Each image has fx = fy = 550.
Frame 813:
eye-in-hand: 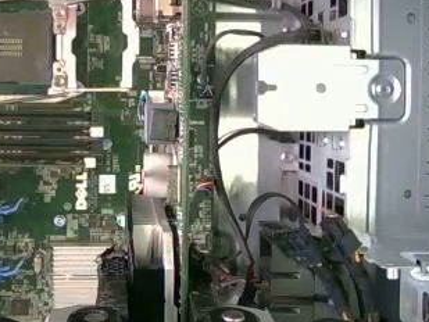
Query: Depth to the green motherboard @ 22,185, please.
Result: 36.8 cm
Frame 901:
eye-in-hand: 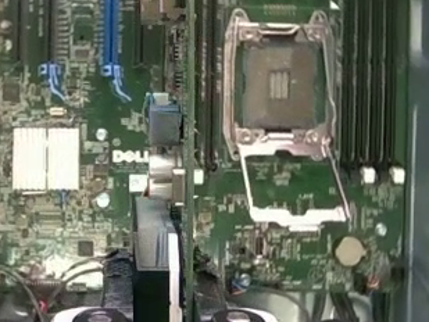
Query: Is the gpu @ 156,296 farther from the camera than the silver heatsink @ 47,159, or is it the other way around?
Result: The silver heatsink
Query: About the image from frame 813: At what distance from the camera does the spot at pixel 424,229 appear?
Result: 33.8 cm
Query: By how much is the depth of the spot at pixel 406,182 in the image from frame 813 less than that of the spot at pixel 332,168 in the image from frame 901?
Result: 6.1 cm
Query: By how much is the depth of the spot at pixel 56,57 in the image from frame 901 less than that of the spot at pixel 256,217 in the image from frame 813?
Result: 5.4 cm
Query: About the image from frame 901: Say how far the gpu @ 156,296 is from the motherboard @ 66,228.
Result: 24.8 cm
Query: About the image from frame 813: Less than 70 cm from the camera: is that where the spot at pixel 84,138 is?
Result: Yep
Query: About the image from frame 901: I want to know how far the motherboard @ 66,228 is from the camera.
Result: 36.7 cm
